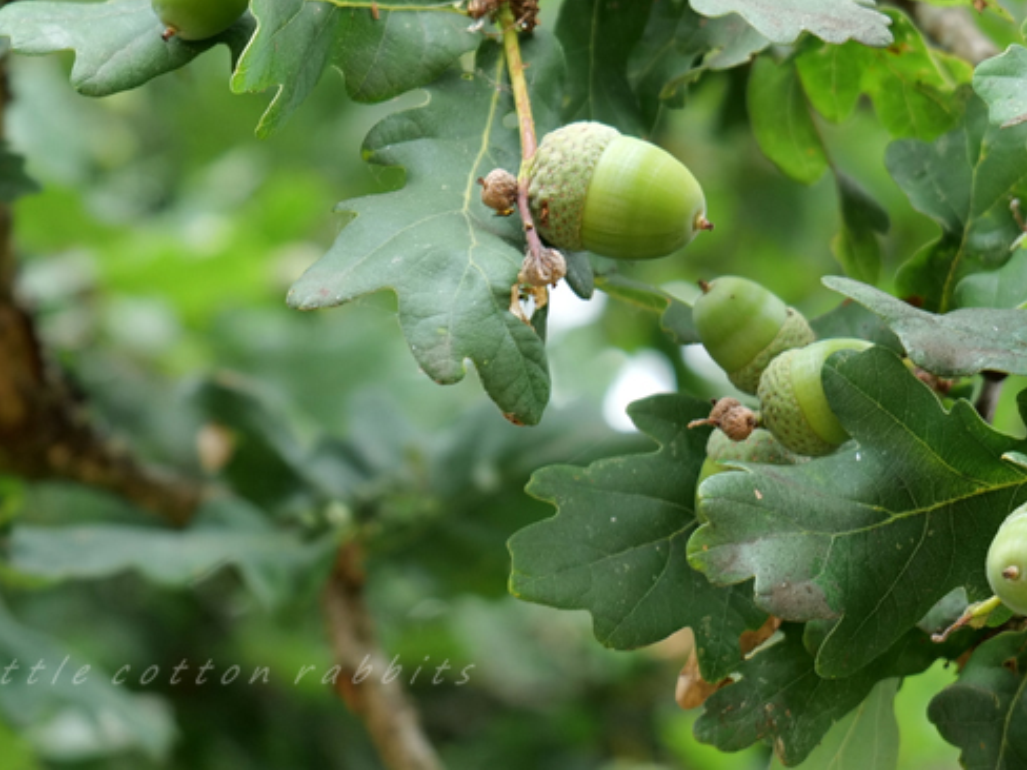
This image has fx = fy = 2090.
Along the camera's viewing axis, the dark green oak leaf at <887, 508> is 28.1 centimeters out.
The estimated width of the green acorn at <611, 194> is 1.6 centimeters.
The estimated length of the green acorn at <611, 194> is 2.6 centimeters.
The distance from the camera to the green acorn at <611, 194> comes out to 27.5 centimeters.
